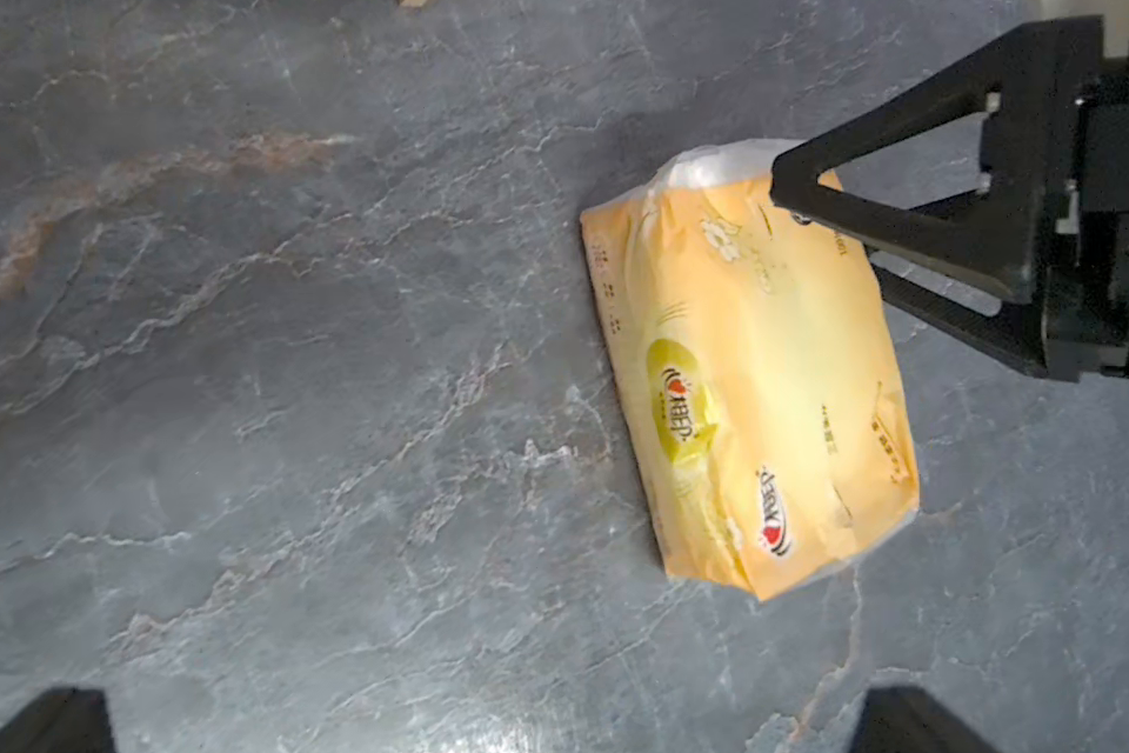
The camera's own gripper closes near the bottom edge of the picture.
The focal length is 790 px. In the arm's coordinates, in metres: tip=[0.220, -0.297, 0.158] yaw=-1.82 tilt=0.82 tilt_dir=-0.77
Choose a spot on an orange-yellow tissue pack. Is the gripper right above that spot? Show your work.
Orange-yellow tissue pack: pixel (743, 322)
Going straight down, the gripper lands at: (223, 580)
Offset right in the image: about 0.150 m
Offset up in the image: about 0.071 m
Image right, in the arm's axes = (cos(yaw), sin(yaw)) = (cos(-1.82), sin(-1.82)) = (-0.247, -0.969)
Image up, in the arm's axes = (-sin(yaw), cos(yaw)) = (0.969, -0.247)
Move = offset right * image right + offset up * image up = 0.150 * (-0.247, -0.969) + 0.071 * (0.969, -0.247) = (0.032, -0.163) m
Target = tip + move = (0.220, -0.297) + (0.032, -0.163) = (0.252, -0.460) m
Length of the move = sqrt(0.032^2 + (-0.163)^2) = 0.166 m
Lined up (within 0.02 m)? 0.166 >= 0.02, so no
